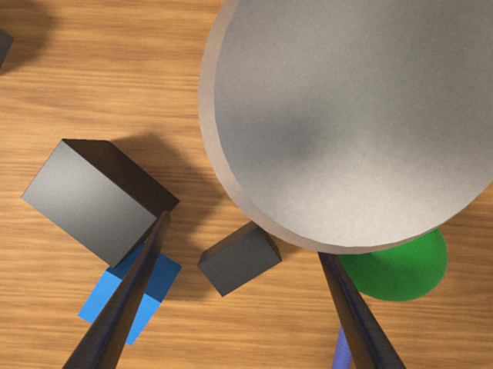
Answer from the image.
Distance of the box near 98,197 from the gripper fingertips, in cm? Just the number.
8.9
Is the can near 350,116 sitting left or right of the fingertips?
right
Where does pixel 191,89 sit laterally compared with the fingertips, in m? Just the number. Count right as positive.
-0.037
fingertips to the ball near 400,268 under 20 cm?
yes
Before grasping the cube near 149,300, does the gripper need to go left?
yes
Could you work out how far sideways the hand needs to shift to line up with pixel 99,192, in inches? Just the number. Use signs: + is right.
-3.4
